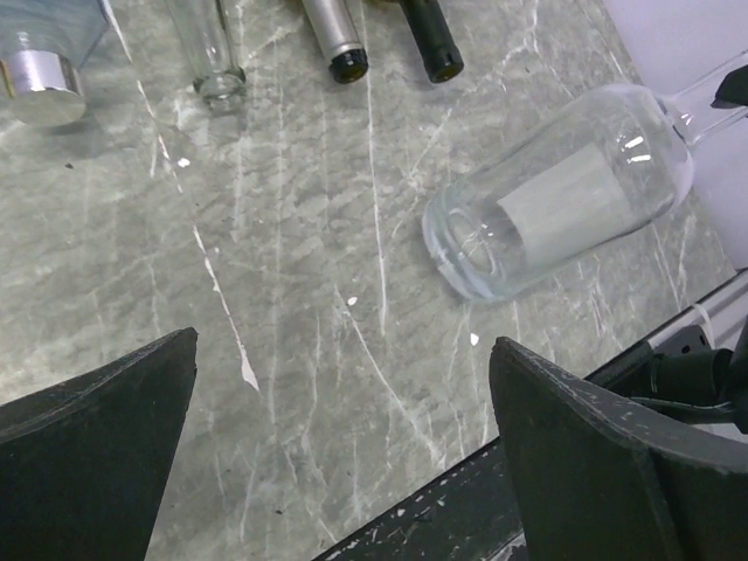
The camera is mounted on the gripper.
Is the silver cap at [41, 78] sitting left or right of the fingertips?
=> Left.
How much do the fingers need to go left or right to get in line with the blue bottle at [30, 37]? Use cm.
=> Left: 16 centimeters.
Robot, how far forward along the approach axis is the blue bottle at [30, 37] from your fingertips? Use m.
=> 0.16 meters.
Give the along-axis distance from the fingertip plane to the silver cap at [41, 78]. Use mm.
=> 146 millimeters.
